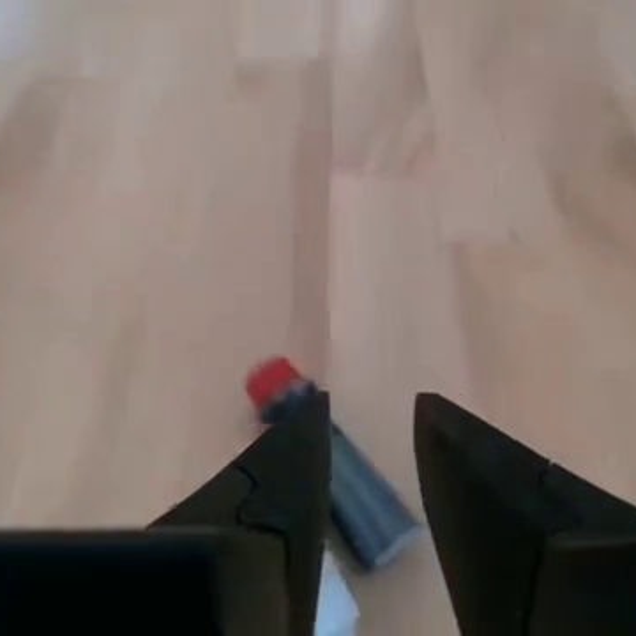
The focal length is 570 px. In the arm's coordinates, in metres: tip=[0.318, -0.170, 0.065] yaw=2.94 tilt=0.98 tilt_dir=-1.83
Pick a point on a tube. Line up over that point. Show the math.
Tube: pixel (345, 486)
Spot straight below the gripper: (344, 514)
Offset right in the image ≈ 0.000 m
Offset up in the image ≈ 0.008 m
Image right, in the arm's axes = (cos(yaw), sin(yaw)) = (cos(2.94), sin(2.94)) = (-0.980, 0.200)
Image up, in the arm's axes = (-sin(yaw), cos(yaw)) = (-0.200, -0.980)
Move = offset right × image right + offset up × image up = 0.000 × (-0.980, 0.200) + 0.008 × (-0.200, -0.980) = (-0.002, -0.008) m
Target = tip + move = (0.318, -0.170) + (-0.002, -0.008) = (0.316, -0.178) m
Length of the move = √((-0.002)² + (-0.008)²) = 0.008 m
Lined up to begin with (within 0.02 m)? 0.008 < 0.02, so yes
